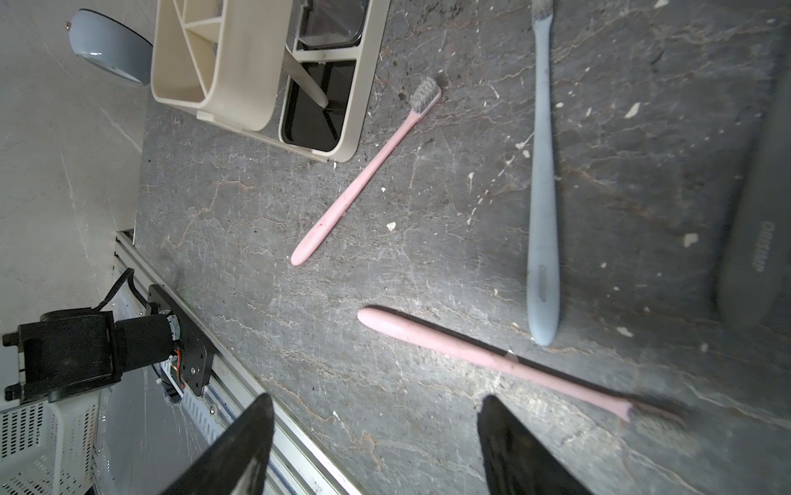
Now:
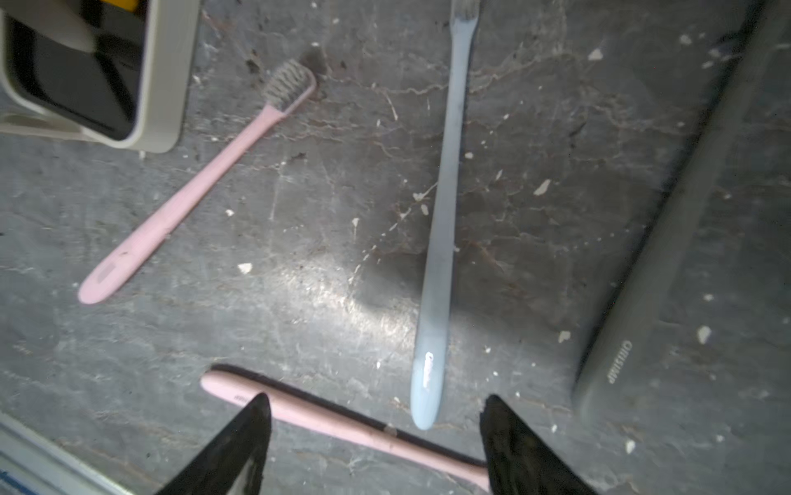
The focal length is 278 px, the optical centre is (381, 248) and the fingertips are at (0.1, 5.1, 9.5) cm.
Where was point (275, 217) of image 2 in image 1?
[413, 185]
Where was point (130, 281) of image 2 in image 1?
[318, 249]
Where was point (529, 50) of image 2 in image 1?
[599, 21]
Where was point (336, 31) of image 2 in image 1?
[453, 59]
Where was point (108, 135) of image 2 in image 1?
[323, 151]
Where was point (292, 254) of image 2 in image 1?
[424, 209]
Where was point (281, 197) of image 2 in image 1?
[417, 171]
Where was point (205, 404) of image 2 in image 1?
[357, 340]
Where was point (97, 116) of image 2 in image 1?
[317, 146]
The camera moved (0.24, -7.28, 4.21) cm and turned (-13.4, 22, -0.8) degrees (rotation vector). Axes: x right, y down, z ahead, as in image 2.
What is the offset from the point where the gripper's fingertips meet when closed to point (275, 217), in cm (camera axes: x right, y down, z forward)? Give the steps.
In image 1: (413, 185)
Lens distortion: small
Without the rotation = (413, 185) rotated by (13.4, -22, 0.8) degrees = (303, 107)
Shift in y = 107 - 217 = -110 px
Pixels from centre = 107 - 248 = -141 px
Depth = (focal length * move down - pixels from centre * move ahead) / shift = (278 * (-7.28) - (-141) * 4.21) / (-110) = (-2023.84 - (-593.61)) / (-110) = -1430.23 / (-110) = 13.0 cm
Right of the camera ≈ -4.9 cm
Down from the camera ≈ -1.3 cm
Offset = (right, down, depth) - fingertips = (-4.9, -1.3, 13.0) - (0.1, 5.1, 9.5) = (-5.0, -6.4, 3.5) cm
If I closed now, would that point be between the fingertips? no
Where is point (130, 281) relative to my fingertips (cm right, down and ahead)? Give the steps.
In image 1: (318, 249)
Lens distortion: small
Without the rotation = (318, 249) rotated by (13.4, -22, 0.8) degrees = (184, 174)
Shift in y = 174 - 281 = -107 px
Pixels from centre = 174 - 248 = -74 px
Depth = (focal length * move down - pixels from centre * move ahead) / shift = (278 * (-7.28) - (-74) * 4.21) / (-107) = (-2023.84 - (-311.54)) / (-107) = -1712.3 / (-107) = 16.0 cm
Right of the camera = (x - centre x) * depth / focal length = (130 - 381) * 16.0 / 278 = -14.4 cm
Down from the camera = (y - centre y) * depth / focal length = (281 - 248) * 16.0 / 278 = 1.9 cm
Offset = (right, down, depth) - fingertips = (-14.4, 1.9, 16.0) - (0.1, 5.1, 9.5) = (-14.5, -3.2, 6.5) cm
If I closed now, would that point be between the fingertips? no
